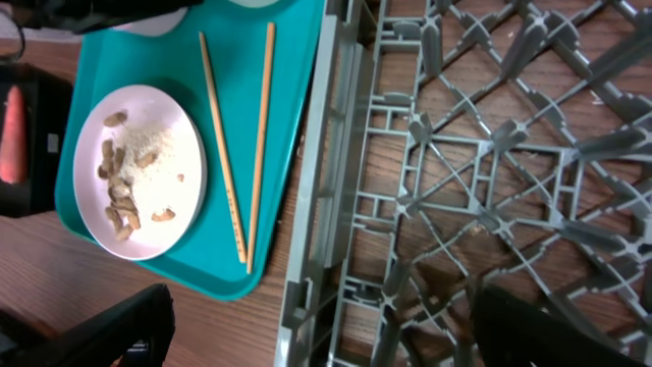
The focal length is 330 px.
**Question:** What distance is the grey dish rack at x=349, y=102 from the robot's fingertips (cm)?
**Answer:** Something like 16.5 cm.

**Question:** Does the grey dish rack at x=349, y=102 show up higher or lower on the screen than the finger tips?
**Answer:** In the picture, the grey dish rack at x=349, y=102 appears higher than the finger tips.

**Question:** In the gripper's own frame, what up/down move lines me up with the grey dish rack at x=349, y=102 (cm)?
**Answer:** It's 2.6 cm up.

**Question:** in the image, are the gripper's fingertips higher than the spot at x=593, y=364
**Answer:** Yes.

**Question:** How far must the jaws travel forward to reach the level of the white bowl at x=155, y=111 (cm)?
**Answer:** About 28.9 cm along the axis.

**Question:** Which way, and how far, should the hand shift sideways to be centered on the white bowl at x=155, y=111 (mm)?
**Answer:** Maybe 187 mm to the left.

